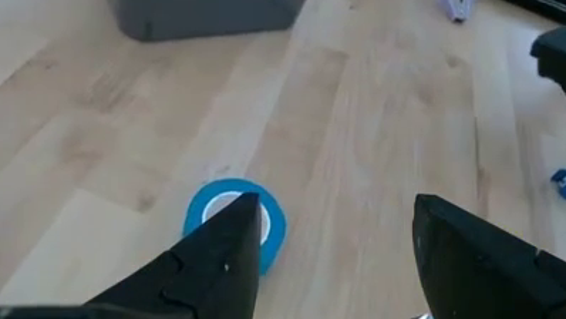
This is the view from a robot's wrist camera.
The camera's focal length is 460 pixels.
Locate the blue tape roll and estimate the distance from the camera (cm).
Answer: x=275, y=225, 29 cm
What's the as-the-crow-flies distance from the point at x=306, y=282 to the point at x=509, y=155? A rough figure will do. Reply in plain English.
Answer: approx 26 cm
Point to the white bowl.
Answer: I don't see the white bowl anywhere in the frame.
